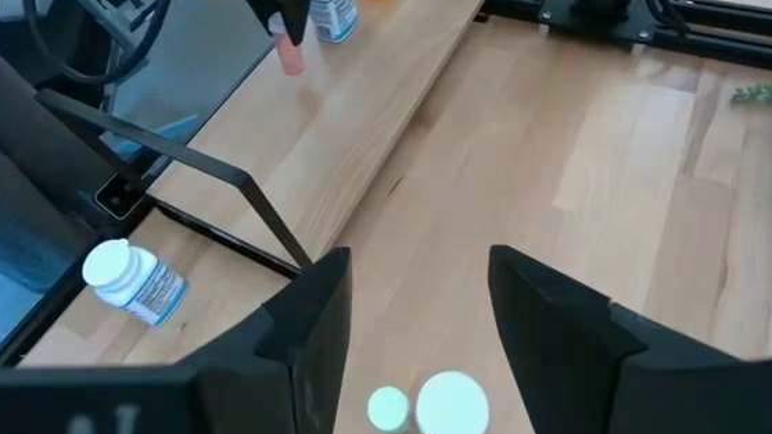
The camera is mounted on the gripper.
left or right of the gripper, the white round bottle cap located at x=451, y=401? Right.
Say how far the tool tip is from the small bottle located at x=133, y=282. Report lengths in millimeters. Roughly 336 millimeters.
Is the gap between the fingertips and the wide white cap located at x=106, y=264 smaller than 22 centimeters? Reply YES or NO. NO.
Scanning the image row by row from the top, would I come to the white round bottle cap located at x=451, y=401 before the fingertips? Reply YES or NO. NO.
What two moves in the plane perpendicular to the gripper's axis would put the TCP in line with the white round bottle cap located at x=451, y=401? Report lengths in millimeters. 32 millimeters right, 167 millimeters down.
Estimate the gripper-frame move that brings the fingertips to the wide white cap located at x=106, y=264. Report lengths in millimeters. 231 millimeters left, 122 millimeters down, 213 millimeters forward.
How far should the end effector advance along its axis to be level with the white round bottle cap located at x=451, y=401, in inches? Roughly 4.8 inches.
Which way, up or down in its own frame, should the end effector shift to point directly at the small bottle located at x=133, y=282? Down.
